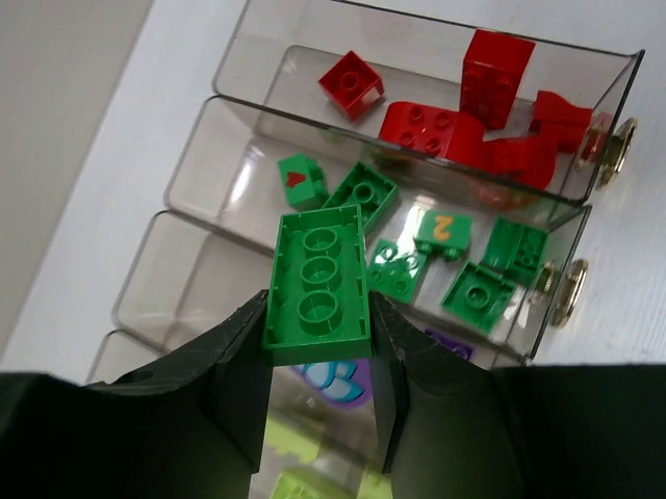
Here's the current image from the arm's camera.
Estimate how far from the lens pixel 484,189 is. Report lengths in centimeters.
22.6 centimeters
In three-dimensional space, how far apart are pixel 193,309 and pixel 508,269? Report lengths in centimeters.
22.1 centimeters
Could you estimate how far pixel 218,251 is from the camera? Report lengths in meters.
0.307 meters
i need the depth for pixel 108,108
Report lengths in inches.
13.9 inches
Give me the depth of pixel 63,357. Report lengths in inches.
13.0 inches
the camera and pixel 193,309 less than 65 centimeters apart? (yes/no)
yes
